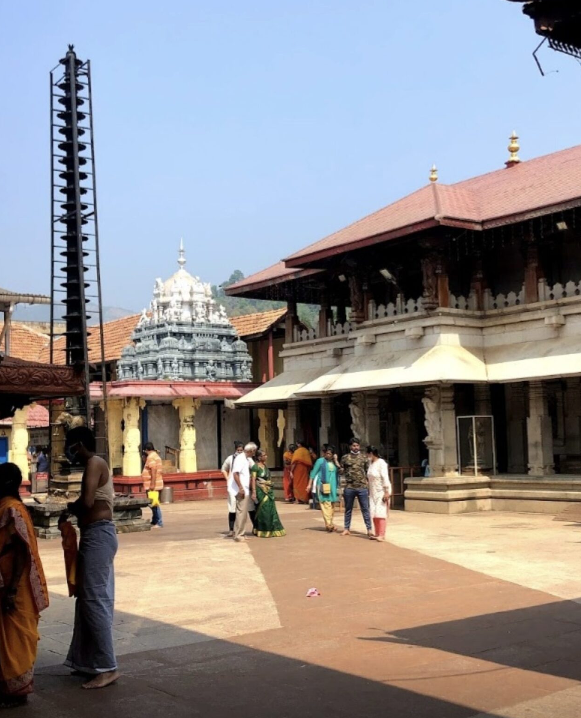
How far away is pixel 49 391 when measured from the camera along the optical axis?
618 centimetres

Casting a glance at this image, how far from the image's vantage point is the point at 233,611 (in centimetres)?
856

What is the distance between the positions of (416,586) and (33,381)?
5.32 m

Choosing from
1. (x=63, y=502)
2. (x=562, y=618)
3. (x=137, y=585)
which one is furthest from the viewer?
(x=63, y=502)

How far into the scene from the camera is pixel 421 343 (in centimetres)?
2021

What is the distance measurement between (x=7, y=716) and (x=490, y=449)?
16.0m

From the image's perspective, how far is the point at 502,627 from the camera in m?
7.53

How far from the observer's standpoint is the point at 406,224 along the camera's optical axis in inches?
771

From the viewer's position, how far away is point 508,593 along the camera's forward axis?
9.13 meters

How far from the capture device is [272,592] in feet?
31.1

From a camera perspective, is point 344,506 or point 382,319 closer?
point 344,506

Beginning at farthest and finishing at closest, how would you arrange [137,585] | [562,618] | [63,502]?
[63,502] → [137,585] → [562,618]

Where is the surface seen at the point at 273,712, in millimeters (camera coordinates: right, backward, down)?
(-102, -5290, 2064)

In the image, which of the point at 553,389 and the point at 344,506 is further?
the point at 553,389

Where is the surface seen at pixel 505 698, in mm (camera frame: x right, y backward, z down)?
(1292, -5473, 2047)

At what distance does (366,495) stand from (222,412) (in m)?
15.6

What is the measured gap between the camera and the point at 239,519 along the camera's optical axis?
1424 centimetres

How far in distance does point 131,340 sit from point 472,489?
600 inches

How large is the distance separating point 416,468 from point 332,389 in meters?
2.73

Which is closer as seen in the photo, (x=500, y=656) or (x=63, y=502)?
(x=500, y=656)

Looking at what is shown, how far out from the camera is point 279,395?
969 inches

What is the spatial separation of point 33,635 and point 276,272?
20.7 meters

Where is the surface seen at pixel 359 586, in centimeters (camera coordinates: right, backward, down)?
(74, -977, 245)
